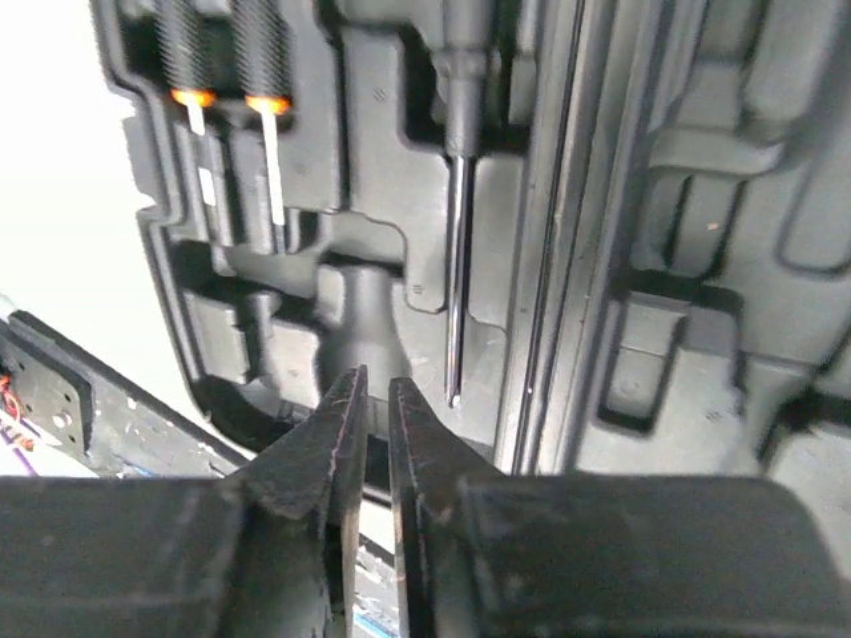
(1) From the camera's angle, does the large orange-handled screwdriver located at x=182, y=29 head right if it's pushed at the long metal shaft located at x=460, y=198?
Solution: yes
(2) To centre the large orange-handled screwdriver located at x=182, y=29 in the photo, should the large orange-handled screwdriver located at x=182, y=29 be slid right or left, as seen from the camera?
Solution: right
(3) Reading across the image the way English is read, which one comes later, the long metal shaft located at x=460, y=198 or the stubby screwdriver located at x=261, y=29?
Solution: the long metal shaft
